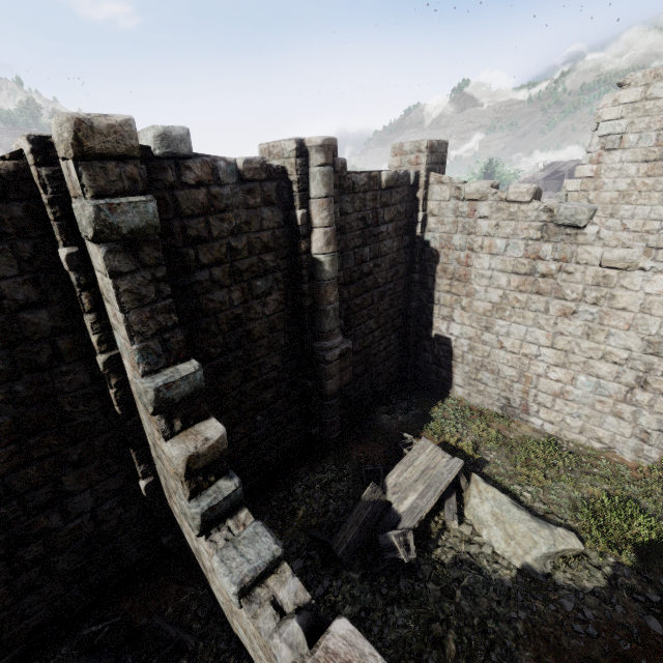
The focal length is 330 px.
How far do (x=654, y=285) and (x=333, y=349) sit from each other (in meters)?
7.43

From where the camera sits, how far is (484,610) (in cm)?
597

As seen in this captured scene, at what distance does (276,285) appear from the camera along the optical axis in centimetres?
767

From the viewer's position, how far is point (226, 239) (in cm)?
652

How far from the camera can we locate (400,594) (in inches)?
249

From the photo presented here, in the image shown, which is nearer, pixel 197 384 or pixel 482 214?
pixel 197 384

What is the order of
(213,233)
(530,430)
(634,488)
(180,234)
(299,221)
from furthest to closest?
(530,430) > (634,488) > (299,221) > (213,233) > (180,234)

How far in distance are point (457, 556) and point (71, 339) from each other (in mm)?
8245

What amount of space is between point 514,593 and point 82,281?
9.10 metres

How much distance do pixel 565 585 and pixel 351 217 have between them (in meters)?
9.09

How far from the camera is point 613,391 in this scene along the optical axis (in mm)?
8586

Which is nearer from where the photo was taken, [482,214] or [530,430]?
[482,214]

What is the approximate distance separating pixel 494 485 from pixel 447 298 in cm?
566

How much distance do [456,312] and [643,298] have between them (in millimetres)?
4534

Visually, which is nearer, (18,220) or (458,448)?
(18,220)

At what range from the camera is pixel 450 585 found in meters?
6.39

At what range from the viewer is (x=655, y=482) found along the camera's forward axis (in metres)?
8.09

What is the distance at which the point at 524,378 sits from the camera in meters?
10.1

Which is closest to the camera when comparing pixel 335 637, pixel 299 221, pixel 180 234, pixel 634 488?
pixel 335 637

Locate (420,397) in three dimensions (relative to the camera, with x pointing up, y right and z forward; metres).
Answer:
(-2.47, 3.33, 12.45)

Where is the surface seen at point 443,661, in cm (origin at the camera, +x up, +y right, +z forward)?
(-534, 182, 537)

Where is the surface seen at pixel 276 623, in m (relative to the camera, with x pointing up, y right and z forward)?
(-3.81, -0.72, 4.33)

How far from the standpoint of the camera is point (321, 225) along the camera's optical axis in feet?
24.5
